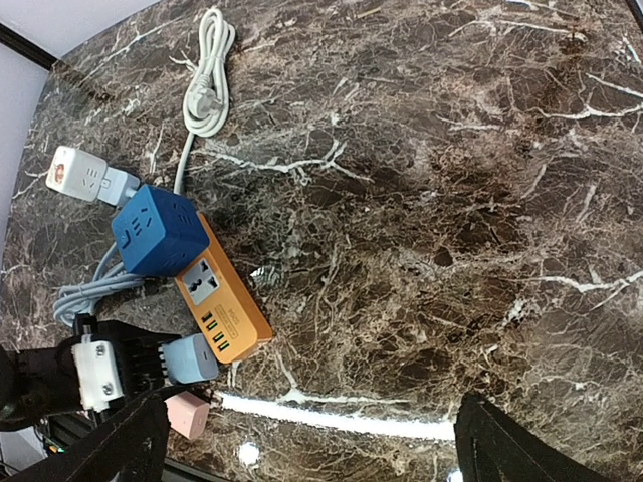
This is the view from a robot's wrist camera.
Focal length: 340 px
Could you estimate how far the spot at pixel (x=310, y=35) is from the camera? Answer in inches.
14.0 inches
Nearer to camera: the spot at pixel (x=280, y=51), or the spot at pixel (x=585, y=84)?
The spot at pixel (x=585, y=84)
Tell which is farther away: the spot at pixel (x=471, y=209) or the spot at pixel (x=219, y=248).
The spot at pixel (x=219, y=248)
Please compute the straight-line distance between the spot at pixel (x=585, y=84) and the spot at pixel (x=310, y=35). Answer in inches.
12.2 inches
How far is the spot at pixel (x=474, y=382) from me, looking through this camera? Answer in inches.
9.7 inches
